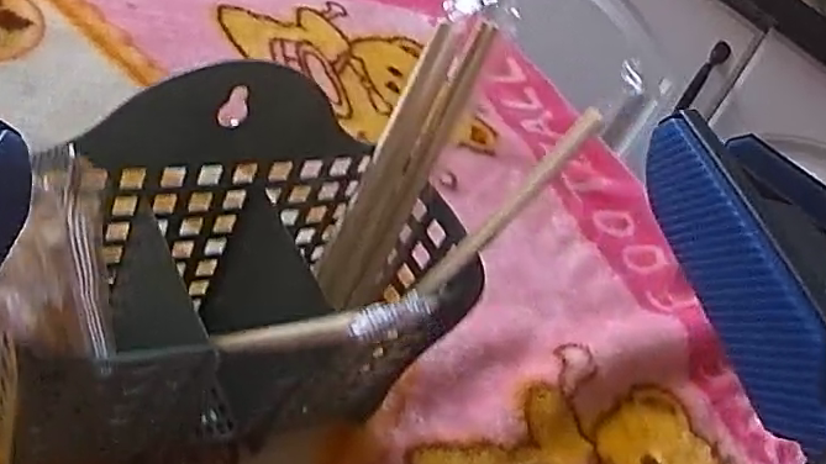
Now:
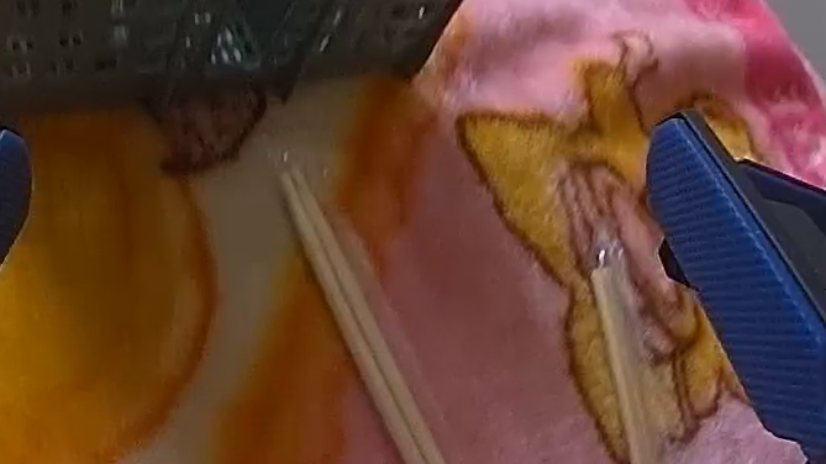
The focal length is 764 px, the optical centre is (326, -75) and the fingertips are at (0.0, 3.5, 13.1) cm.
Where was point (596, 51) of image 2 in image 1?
[538, 370]
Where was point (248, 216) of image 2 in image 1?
out of view
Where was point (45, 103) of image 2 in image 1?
out of view
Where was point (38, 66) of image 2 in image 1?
[52, 446]
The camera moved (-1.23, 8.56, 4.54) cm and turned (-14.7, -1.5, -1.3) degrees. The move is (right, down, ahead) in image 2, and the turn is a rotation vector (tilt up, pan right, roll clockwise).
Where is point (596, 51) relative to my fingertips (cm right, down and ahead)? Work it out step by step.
In image 1: (538, 370)
Lens distortion: too large to triangulate
Estimated depth ≈ 35.5 cm
Right of the camera ≈ 13.3 cm
Down from the camera ≈ 6.2 cm
From the fingertips = (right, down, depth) − fingertips = (13.3, 6.2, 35.5) − (0.0, 3.5, 13.1) = (13.3, 2.7, 22.4) cm
Is that point where the fingertips would close? no
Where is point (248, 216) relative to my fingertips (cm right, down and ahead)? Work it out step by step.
In image 1: out of view, so can't triangulate
Estimated depth ≈ 22.8 cm
Right of the camera ≈ -2.5 cm
Down from the camera ≈ 9.2 cm
From the fingertips = (right, down, depth) − fingertips = (-2.5, 9.2, 22.8) − (0.0, 3.5, 13.1) = (-2.5, 5.7, 9.7) cm
Is that point where the fingertips would close? no
